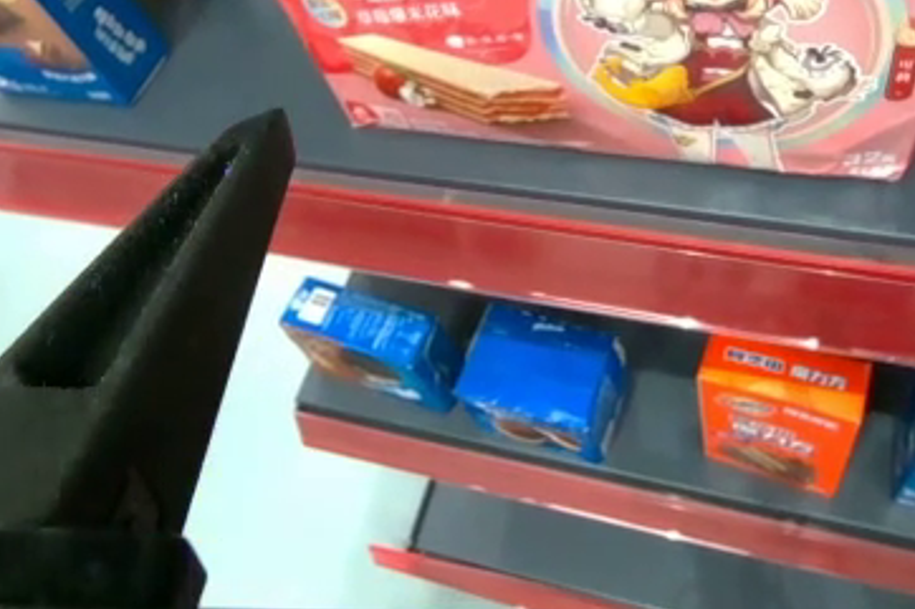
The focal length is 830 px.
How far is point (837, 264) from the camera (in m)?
0.291
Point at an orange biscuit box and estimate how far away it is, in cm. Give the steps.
Position in the image: (779, 395)
Edge pixels: (698, 398), (857, 430)
Span in pixels = √((857 − 698)² + (430 − 398)²) = 162 px
Physical span ≈ 10.3 cm
Distance from the camera = focal length × physical span / span in pixels = 830 × 10.3 / 162 = 52.8 cm
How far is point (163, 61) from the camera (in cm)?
40.8
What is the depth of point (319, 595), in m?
1.160
